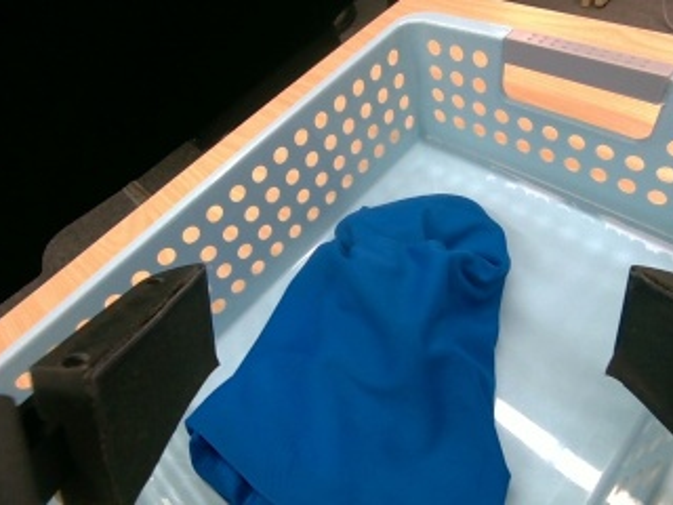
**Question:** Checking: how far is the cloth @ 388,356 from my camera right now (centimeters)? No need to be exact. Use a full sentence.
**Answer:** The camera is separated from the cloth @ 388,356 by 18 centimeters.

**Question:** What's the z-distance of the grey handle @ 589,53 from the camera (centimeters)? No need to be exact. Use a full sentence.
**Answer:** The estimated depth of the grey handle @ 589,53 from the camera is 20 centimeters.

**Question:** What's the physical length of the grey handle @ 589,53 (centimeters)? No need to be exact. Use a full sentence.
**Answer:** In the real world, the longest dimension of the grey handle @ 589,53 is about 8 centimeters.

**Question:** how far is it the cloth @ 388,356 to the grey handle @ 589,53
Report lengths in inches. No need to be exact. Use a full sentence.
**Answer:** Taking depth into account, the cloth @ 388,356 and the grey handle @ 589,53 are 6 inches apart.

